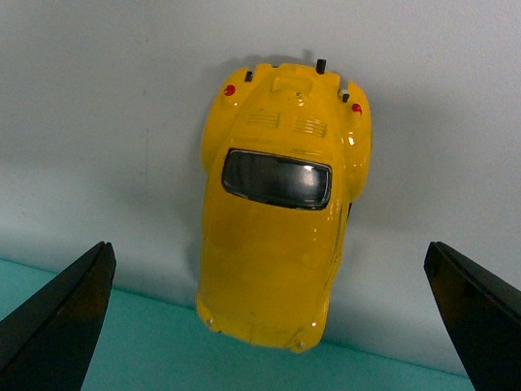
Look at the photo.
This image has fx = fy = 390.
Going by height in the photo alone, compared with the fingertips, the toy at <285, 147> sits higher.
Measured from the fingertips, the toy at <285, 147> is 1.1 in away.
